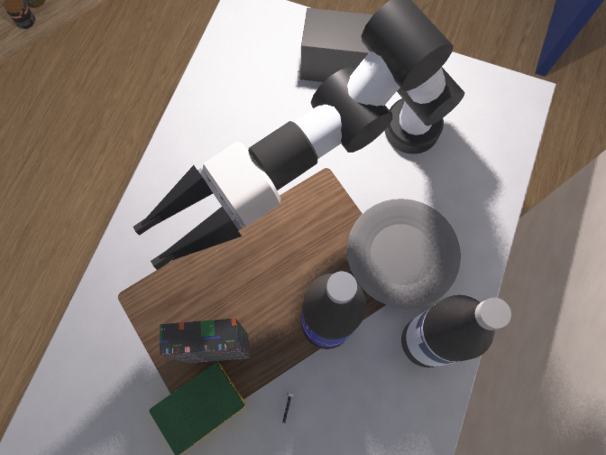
In terms of distance to the camera, which is greater: the surface at <228, 198> or the surface at <409, 128>?
The surface at <409, 128>
I want the one farther from the camera, the bottle seen at <332, 310> or the sponge seen at <197, 408>.
The sponge
What is the depth value of the surface at <455, 35>? Round it.
Approx. 191 cm
